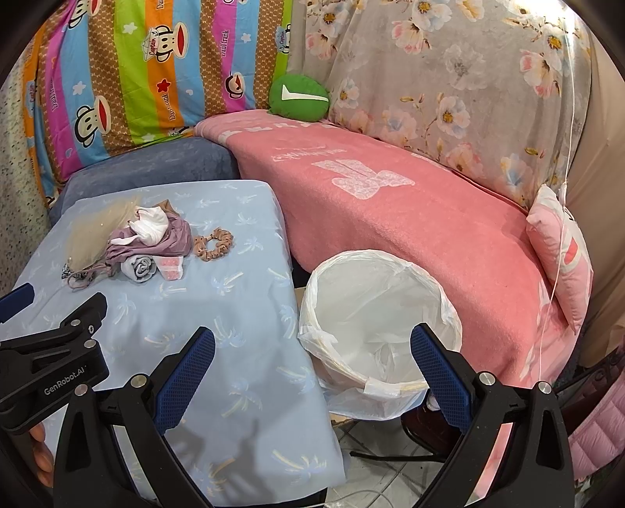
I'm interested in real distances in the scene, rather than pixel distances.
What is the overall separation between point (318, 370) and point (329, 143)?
2.634ft

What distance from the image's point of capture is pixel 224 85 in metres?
0.91

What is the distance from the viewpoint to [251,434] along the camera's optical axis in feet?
0.64

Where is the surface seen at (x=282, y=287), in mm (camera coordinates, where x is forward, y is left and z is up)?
(352, 46, -35)

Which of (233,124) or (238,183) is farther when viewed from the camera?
(233,124)

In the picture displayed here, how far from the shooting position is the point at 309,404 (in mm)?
230

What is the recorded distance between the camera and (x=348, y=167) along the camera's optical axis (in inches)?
25.86

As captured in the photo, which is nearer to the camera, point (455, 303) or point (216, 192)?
point (455, 303)

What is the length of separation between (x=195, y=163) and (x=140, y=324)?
707mm

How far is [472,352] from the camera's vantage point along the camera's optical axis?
0.35 m

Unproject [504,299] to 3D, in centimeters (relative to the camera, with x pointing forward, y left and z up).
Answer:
(34.0, -35.0, -6.7)

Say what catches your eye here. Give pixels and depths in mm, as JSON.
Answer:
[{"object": "scrunchie", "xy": [215, 244], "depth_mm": 384}, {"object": "mauve cloth", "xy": [172, 238], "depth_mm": 336}]

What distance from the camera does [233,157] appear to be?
851 mm

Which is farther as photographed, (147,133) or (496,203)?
(147,133)

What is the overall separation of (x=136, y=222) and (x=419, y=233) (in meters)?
0.51

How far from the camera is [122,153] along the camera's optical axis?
0.77 m

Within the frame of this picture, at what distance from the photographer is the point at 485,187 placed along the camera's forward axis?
30.30 inches

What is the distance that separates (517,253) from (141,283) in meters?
0.80
